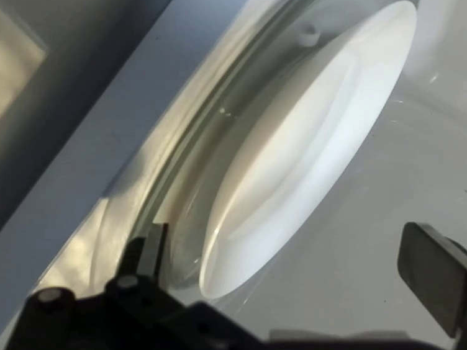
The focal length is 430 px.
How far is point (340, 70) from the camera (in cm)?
23.4
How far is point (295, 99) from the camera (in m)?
0.182
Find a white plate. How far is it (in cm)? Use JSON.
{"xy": [305, 138], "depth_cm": 27.5}
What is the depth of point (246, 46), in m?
0.159
